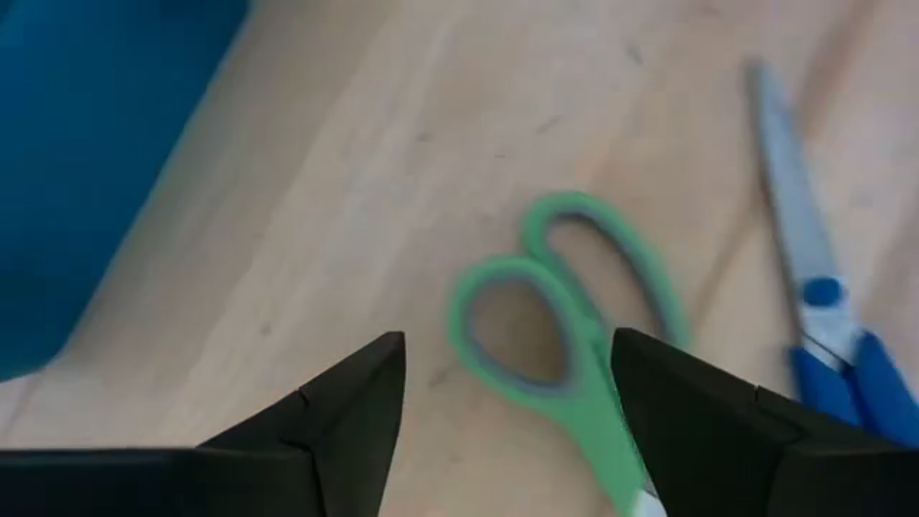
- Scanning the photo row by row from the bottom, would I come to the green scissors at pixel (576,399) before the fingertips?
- Yes.
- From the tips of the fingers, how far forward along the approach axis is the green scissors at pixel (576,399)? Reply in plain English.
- 22 mm.
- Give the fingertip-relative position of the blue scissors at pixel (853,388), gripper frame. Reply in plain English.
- 112 mm to the right, 31 mm down and 26 mm forward.
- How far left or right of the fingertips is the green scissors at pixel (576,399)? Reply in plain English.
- Around 24 mm to the right.
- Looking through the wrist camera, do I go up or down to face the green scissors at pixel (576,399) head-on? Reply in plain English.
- The answer is down.
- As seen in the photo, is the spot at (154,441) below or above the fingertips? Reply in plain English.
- In the photo, the spot at (154,441) is below the fingertips.
